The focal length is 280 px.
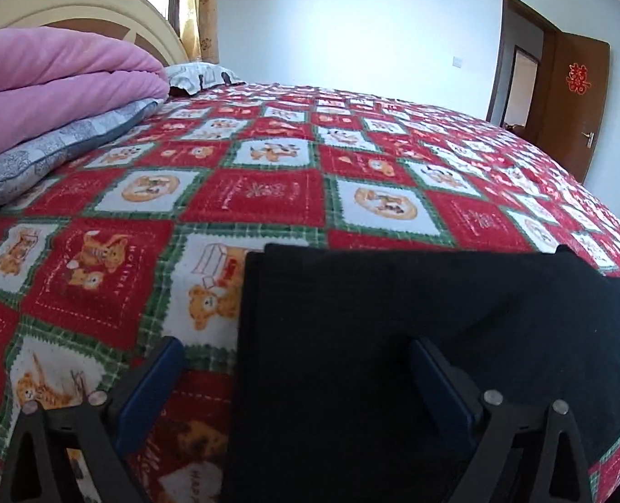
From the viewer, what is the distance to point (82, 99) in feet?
0.831

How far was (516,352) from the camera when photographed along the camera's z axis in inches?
4.00

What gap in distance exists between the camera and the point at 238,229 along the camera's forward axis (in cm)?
16.5

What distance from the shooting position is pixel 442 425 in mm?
68

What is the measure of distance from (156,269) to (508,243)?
25.9cm

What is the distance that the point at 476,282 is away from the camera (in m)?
0.124

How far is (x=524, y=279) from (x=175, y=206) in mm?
235

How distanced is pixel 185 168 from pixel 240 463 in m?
0.237

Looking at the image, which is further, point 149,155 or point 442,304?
point 149,155

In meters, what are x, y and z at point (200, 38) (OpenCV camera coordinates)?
(-0.614, -1.261, 1.186)

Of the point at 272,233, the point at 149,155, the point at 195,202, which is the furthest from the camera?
the point at 149,155

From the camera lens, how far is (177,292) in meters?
0.127

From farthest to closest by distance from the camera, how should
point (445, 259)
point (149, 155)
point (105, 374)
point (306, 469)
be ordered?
point (149, 155)
point (445, 259)
point (105, 374)
point (306, 469)

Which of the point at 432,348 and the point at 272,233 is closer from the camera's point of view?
the point at 432,348

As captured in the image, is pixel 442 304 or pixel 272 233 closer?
pixel 442 304

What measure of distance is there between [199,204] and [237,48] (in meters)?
2.259

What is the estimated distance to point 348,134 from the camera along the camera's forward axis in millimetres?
400

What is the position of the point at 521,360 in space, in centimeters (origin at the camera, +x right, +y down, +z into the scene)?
(10.4, 5.1, 9.9)

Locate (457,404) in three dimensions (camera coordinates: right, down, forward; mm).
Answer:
(44, 44, 64)

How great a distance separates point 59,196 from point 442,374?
31.7 cm

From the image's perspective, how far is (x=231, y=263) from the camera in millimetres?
143

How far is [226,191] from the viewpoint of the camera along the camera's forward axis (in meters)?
0.201

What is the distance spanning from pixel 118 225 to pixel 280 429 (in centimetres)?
16.5
